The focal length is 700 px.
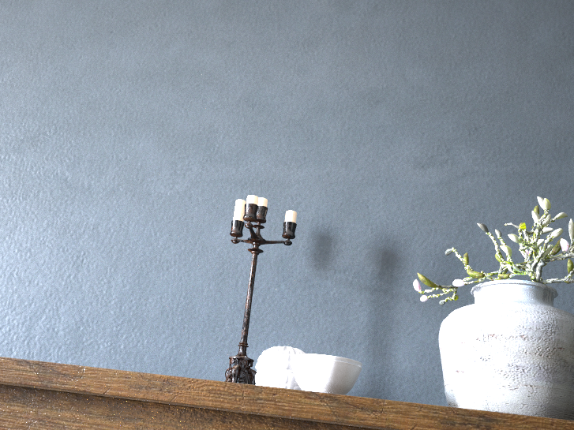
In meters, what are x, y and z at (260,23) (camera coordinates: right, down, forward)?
(-0.07, -0.49, 1.81)

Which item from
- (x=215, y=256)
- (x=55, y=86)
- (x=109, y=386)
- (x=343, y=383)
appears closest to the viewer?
(x=109, y=386)

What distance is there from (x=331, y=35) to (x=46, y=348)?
102 centimetres

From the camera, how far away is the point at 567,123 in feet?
5.31

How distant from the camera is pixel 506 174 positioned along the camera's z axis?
1.59m

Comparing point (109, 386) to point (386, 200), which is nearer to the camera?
point (109, 386)

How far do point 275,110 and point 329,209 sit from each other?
294 millimetres

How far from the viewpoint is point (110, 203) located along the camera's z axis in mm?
1675

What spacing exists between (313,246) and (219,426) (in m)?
0.61

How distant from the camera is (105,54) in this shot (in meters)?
1.83

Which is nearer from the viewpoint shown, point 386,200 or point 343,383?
point 343,383

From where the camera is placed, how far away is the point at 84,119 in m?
1.77

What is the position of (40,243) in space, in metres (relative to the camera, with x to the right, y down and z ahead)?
(-0.59, 0.07, 1.66)

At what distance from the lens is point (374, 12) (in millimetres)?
1781

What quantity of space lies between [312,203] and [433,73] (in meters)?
0.43

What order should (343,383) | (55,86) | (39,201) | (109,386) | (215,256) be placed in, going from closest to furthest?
(109,386) → (343,383) → (215,256) → (39,201) → (55,86)

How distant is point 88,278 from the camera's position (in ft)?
5.29

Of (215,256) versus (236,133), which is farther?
(236,133)

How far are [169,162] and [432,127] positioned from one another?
0.63 metres

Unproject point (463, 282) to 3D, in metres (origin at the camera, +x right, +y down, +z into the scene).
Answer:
(0.30, 0.12, 1.22)

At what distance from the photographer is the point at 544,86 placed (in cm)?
166

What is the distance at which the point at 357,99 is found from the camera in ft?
5.57

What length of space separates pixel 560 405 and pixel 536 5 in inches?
41.0
